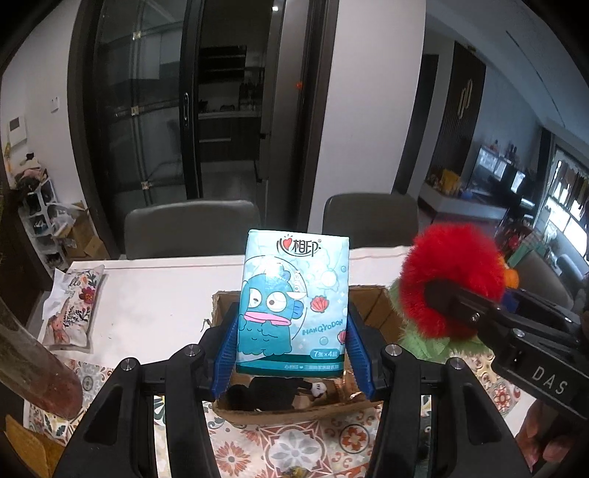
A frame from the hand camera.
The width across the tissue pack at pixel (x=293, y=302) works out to 4.9 cm.
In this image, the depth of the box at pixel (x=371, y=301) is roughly 31.5 cm.
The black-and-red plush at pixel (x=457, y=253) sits 10.3 cm from the camera.
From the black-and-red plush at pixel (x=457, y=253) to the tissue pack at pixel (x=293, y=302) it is 9.5 cm.
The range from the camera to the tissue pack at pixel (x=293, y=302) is 10.0 cm.
